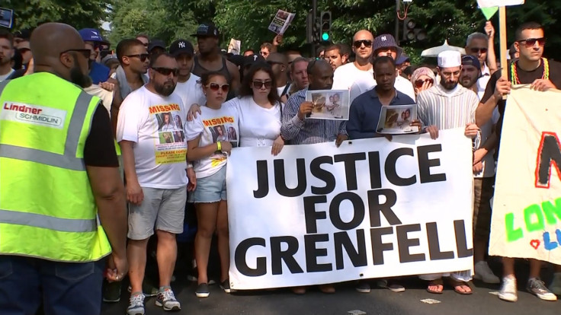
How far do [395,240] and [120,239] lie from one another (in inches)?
123

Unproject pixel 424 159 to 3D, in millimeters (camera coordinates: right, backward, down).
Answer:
(1284, -5617, 17)

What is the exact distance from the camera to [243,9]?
84.9 feet

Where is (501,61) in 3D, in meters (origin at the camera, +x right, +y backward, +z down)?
(1.81, -5.19, -0.79)

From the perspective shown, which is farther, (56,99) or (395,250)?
(395,250)

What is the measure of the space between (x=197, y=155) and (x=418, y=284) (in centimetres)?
235

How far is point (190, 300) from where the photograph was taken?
535 centimetres

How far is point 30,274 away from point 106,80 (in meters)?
3.30

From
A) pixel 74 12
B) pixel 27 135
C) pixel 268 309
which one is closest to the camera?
pixel 27 135

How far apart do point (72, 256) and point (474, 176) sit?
4.19m

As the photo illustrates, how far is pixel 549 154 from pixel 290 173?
2.23 meters

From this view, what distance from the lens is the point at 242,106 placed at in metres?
5.53

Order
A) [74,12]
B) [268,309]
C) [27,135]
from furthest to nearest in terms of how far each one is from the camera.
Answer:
1. [74,12]
2. [268,309]
3. [27,135]

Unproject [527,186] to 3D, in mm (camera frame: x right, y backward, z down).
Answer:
(2120, -5434, 246)

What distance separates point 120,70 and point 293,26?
18.6 m

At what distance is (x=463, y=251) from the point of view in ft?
18.3

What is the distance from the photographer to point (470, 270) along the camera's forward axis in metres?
5.57

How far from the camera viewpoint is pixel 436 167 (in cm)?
562

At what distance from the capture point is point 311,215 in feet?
18.2

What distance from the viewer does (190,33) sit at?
38719 millimetres

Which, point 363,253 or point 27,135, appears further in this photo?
point 363,253

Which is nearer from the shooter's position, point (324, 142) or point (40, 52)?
point (40, 52)

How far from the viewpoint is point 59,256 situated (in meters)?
2.80
